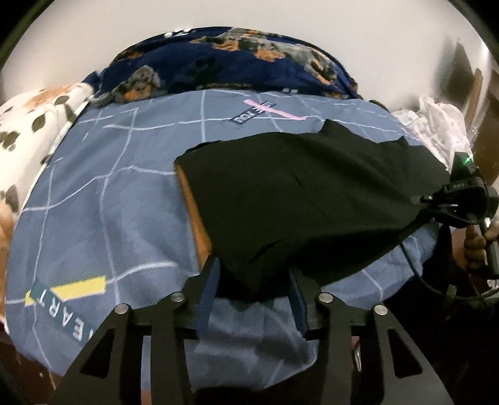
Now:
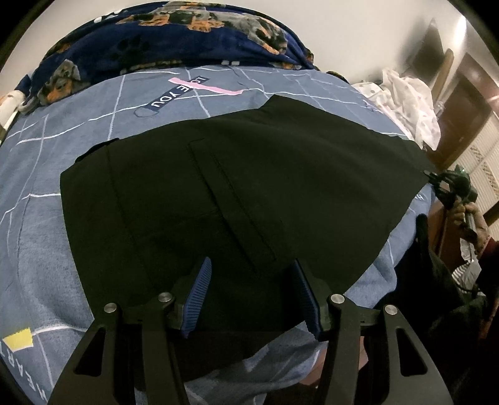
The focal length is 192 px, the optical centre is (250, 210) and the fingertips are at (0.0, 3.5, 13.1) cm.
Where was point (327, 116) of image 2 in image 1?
[372, 142]
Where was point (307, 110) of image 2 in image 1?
[356, 136]
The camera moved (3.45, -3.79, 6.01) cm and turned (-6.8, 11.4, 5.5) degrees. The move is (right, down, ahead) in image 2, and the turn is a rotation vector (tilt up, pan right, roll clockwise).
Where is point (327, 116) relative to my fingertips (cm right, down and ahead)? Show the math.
Same point in image 1: (372, 142)
Lens distortion: too large to triangulate
Depth ≈ 24.3 cm
Right of the camera ≈ 11.5 cm
Down from the camera ≈ -14.0 cm
From the fingertips = (right, down, depth) - fingertips = (11.5, -14.0, 24.3) - (0.0, 3.5, 13.1) = (11.5, -17.5, 11.2) cm
Between the fingers? no
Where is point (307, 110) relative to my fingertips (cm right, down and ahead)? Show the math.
Same point in image 1: (356, 136)
Lens distortion: too large to triangulate
Depth ≈ 23.5 cm
Right of the camera ≈ 8.1 cm
Down from the camera ≈ -14.1 cm
From the fingertips = (right, down, depth) - fingertips = (8.1, -14.1, 23.5) - (0.0, 3.5, 13.1) = (8.1, -17.6, 10.4) cm
Between the fingers? no
